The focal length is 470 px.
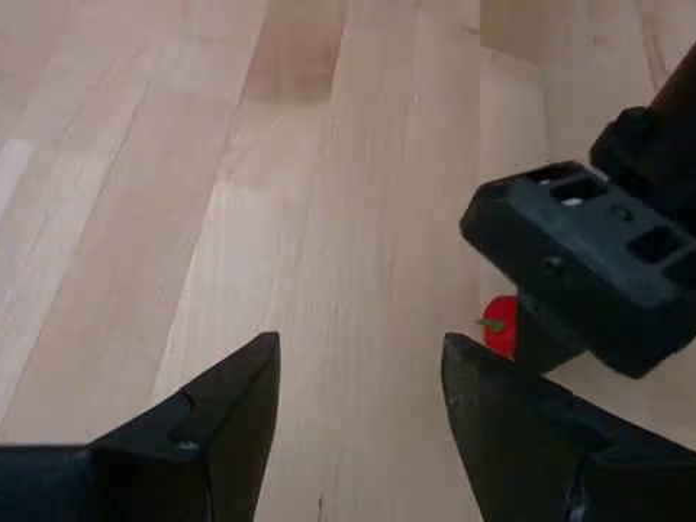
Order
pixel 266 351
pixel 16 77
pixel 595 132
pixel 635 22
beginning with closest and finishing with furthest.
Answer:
pixel 266 351, pixel 16 77, pixel 595 132, pixel 635 22

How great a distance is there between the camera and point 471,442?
8.8 cm

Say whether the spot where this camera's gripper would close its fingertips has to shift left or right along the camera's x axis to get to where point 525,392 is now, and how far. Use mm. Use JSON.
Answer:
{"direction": "right", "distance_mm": 23}

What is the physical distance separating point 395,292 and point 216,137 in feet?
0.387

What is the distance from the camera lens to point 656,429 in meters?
0.235

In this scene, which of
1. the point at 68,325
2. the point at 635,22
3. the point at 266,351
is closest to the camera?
the point at 266,351

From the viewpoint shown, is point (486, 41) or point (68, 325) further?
point (486, 41)

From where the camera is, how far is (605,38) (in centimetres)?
36.4

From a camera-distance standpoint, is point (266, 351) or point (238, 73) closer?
point (266, 351)

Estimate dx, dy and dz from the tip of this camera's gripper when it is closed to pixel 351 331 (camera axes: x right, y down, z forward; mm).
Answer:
(-3, 11, 102)

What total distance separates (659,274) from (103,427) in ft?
0.591

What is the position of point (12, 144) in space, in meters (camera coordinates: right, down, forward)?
(-0.152, -0.053, 0.203)

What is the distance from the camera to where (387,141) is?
26.4cm

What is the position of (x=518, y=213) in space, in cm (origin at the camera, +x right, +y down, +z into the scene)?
(4.1, -1.1, 11.6)

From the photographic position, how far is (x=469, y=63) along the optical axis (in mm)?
310

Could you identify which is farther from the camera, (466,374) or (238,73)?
(238,73)

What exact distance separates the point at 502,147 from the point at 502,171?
0.018 meters

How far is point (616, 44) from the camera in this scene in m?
0.366

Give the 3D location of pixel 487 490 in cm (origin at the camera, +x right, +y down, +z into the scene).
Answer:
(2.4, 4.0, 8.2)

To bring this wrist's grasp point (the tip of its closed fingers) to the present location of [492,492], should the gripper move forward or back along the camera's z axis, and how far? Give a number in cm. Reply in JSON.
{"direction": "back", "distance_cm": 2.9}

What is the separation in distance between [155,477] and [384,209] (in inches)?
8.23

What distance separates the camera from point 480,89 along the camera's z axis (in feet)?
0.992

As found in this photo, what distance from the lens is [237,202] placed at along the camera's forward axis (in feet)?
0.728

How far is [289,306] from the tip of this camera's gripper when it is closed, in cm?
10.3

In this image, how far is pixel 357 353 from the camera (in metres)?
0.208

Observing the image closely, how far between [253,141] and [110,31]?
0.099m
